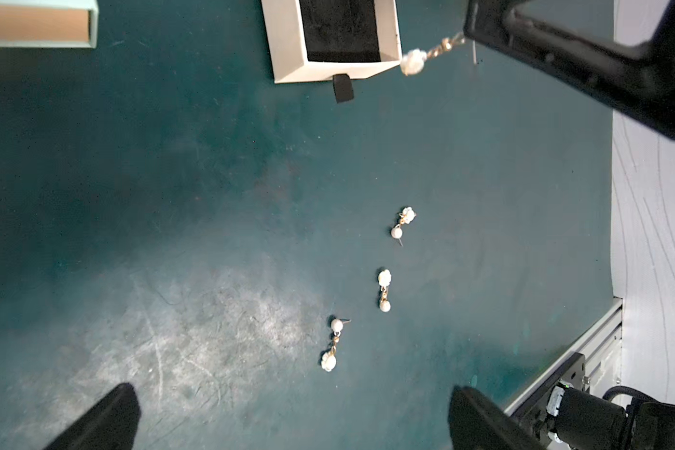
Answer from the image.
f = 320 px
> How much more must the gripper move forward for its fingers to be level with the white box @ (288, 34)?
About 0.127 m
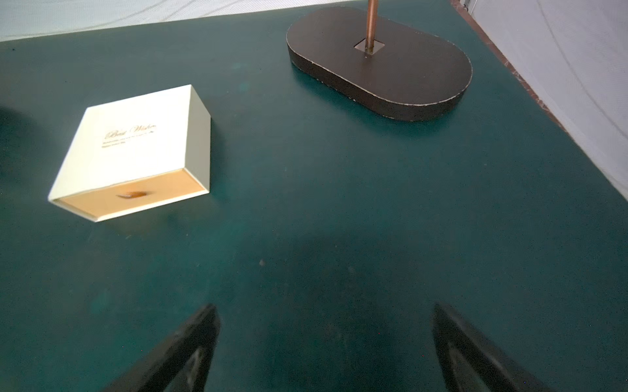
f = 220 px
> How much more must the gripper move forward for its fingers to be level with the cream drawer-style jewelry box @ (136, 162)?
About 0.097 m
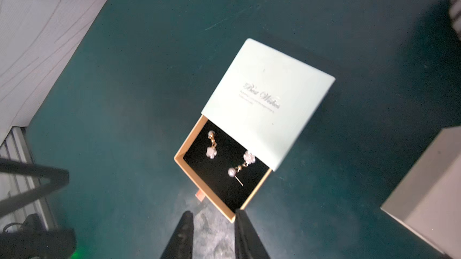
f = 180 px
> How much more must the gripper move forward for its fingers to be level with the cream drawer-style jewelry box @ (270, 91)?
About 0.105 m
